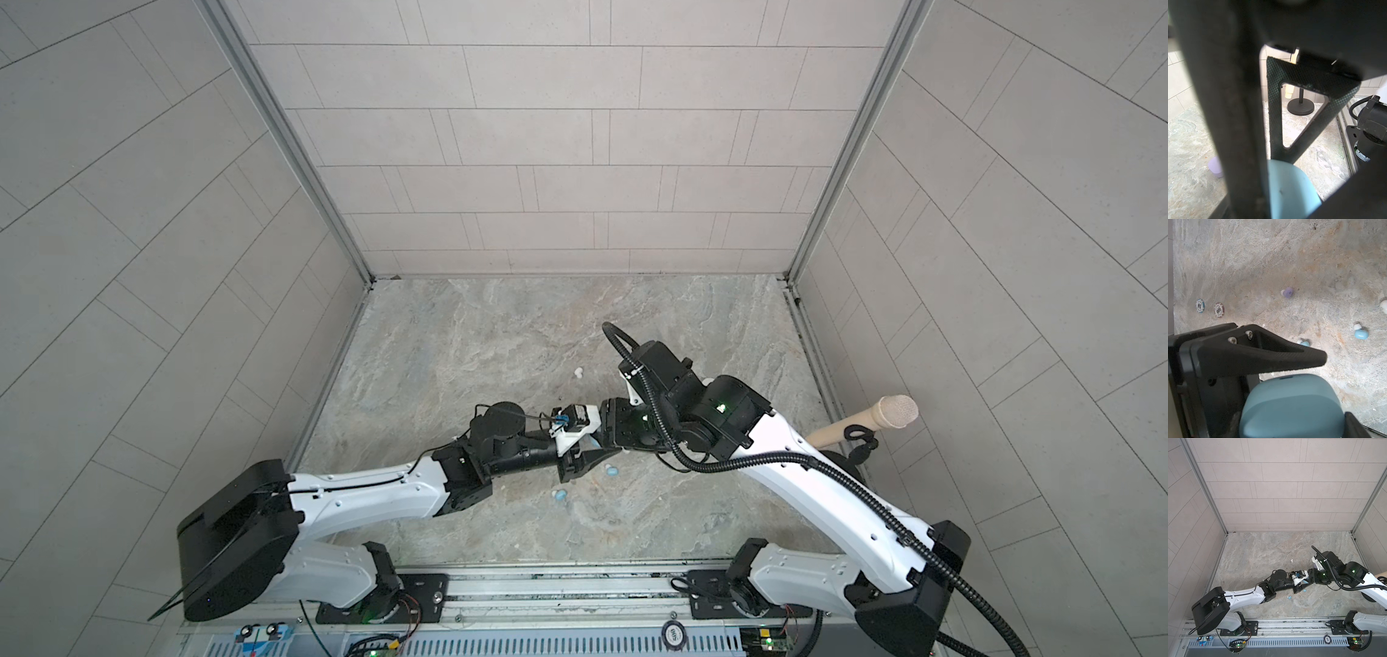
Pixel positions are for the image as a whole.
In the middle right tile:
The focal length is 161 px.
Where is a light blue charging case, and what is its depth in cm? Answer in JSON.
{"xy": [1291, 413], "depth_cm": 8.4}
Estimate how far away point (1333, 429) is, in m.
0.085
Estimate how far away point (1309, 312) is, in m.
0.326
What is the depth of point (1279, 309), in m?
0.361
